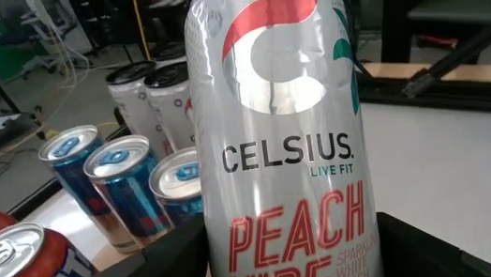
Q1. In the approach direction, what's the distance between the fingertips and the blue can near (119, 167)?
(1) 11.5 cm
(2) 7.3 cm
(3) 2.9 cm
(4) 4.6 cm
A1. (1) 11.5 cm

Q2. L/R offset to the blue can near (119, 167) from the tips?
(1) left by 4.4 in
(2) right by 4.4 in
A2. (1) left by 4.4 in

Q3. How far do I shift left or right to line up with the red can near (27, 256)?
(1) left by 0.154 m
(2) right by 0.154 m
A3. (1) left by 0.154 m

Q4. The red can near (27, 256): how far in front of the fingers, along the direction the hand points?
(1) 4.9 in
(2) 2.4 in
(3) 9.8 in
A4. (2) 2.4 in

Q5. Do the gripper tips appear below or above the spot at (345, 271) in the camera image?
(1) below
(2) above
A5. (2) above

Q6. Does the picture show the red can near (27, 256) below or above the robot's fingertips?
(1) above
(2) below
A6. (2) below

